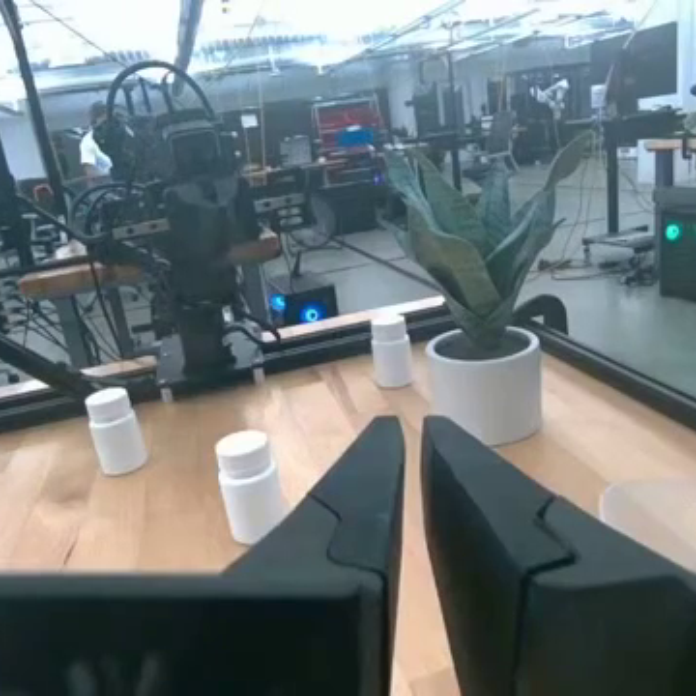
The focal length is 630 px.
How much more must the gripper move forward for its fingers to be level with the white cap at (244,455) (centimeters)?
26 cm
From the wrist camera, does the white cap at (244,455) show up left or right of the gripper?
Left
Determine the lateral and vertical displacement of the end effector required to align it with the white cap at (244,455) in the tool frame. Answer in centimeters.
Left by 8 cm / down by 15 cm
